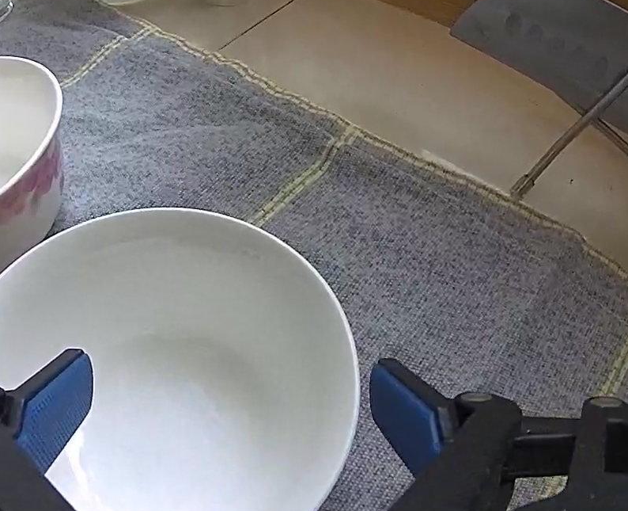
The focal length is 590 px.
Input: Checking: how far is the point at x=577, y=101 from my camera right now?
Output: 222 mm
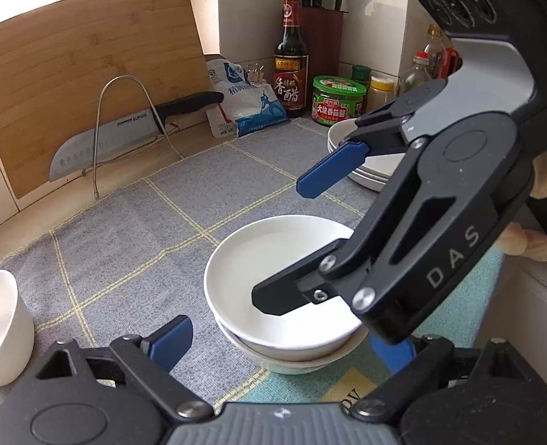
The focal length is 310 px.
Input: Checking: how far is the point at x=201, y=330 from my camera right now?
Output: 227 mm
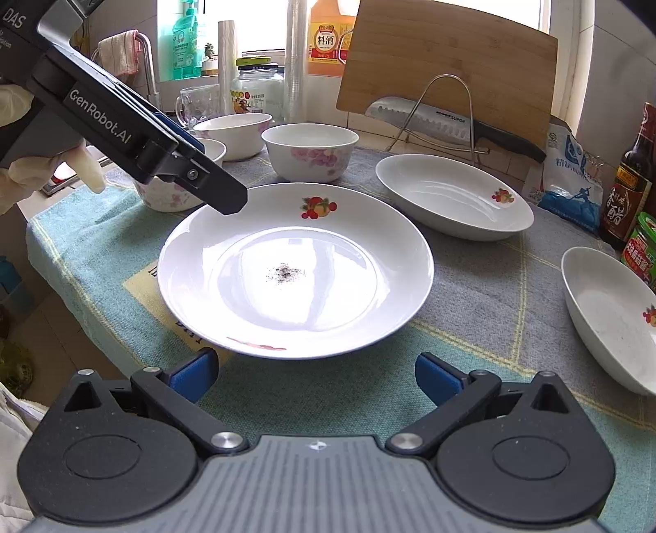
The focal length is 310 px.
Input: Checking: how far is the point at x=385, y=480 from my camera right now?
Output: 44 mm
